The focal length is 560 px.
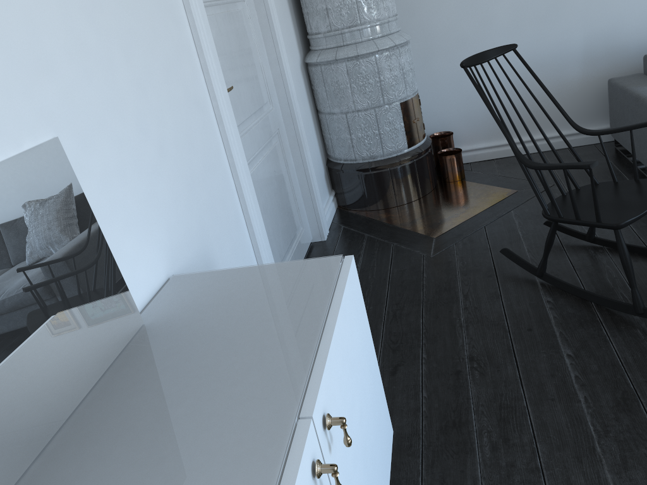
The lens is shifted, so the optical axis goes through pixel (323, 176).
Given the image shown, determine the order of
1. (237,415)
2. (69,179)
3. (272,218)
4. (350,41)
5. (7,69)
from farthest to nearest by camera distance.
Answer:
(237,415), (350,41), (272,218), (69,179), (7,69)

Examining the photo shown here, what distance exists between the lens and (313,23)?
3.52 meters

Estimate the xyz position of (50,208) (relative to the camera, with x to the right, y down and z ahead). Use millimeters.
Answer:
(-583, 68, 1187)

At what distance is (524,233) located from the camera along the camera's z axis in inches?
116

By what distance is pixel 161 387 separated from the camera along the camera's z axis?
9337mm

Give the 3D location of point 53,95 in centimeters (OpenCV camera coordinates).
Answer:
(-62, -19, 128)

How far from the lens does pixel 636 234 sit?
2.72m

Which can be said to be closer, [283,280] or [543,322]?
[543,322]

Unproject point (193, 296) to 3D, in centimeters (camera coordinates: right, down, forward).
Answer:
(-245, 226, 1044)

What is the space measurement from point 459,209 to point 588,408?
67.9 inches

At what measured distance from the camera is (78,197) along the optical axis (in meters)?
1.28

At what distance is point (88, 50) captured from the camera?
1.43 m

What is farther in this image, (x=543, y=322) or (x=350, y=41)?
(x=350, y=41)

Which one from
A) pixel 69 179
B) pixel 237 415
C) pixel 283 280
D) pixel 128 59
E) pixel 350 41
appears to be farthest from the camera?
pixel 283 280

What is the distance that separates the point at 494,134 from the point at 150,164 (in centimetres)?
305

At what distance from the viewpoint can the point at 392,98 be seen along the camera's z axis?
352cm

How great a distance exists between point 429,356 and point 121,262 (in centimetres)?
129

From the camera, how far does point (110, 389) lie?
361 inches

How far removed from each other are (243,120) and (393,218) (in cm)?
135

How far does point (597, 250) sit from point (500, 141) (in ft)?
5.23

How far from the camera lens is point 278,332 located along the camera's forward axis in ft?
33.0

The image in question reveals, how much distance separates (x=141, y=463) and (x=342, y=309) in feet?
28.6

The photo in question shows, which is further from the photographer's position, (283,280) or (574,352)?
(283,280)
